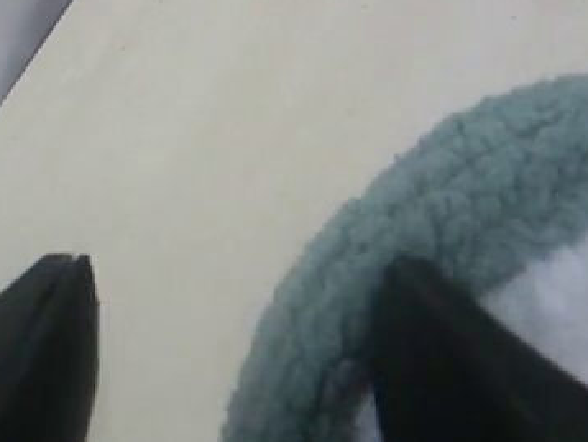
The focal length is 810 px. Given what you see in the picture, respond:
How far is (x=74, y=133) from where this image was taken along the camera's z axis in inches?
15.88

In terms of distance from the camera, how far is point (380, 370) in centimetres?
12.0

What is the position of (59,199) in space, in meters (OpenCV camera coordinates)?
(-0.115, -0.010, 0.392)

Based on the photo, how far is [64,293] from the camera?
0.340 ft

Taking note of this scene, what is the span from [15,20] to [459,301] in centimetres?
38.2

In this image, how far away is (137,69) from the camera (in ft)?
1.323

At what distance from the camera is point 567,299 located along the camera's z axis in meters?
0.115

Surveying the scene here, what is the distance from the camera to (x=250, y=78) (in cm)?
37.6

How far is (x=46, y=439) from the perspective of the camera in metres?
0.103

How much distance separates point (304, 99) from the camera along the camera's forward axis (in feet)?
1.183

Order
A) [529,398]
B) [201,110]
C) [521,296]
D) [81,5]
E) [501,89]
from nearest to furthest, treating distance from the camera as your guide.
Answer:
[529,398], [521,296], [501,89], [201,110], [81,5]

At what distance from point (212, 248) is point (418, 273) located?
24.3cm

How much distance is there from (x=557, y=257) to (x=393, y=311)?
0.080 feet

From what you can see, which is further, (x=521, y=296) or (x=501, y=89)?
(x=501, y=89)

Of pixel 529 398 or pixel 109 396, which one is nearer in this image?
pixel 529 398

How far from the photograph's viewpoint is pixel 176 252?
0.357 m

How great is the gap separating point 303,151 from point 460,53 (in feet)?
0.256

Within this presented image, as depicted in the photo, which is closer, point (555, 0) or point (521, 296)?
point (521, 296)

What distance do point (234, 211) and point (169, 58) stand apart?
0.096 metres

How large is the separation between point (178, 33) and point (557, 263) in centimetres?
31.7

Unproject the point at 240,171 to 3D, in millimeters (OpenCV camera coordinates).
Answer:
(-24, -22, 360)

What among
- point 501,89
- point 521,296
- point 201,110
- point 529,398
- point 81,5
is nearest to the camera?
point 529,398

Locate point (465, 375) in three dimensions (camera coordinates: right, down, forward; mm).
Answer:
(18, 16, 89)
